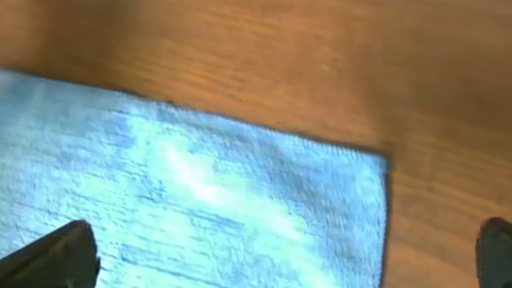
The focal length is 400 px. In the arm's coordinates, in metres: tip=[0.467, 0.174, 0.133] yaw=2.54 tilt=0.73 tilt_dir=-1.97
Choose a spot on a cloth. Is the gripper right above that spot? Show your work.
Cloth: at (230, 206)
Where the gripper would land: (324, 233)
Error right in the image ≈ -0.056 m
Error up in the image ≈ 0.015 m
Image right, in the arm's axes = (cos(yaw), sin(yaw)) = (cos(2.54), sin(2.54)) = (-0.824, 0.566)
Image up, in the arm's axes = (-sin(yaw), cos(yaw)) = (-0.566, -0.824)
Move = error right × image right + error up × image up = -0.056 × (-0.824, 0.566) + 0.015 × (-0.566, -0.824) = (0.038, -0.044) m
Target = tip + move = (0.467, 0.174) + (0.038, -0.044) = (0.505, 0.130) m
Distance to move = √(0.038² + (-0.044)²) = 0.058 m
Lined up (within 0.02 m)? 0.058 ≥ 0.02, so no
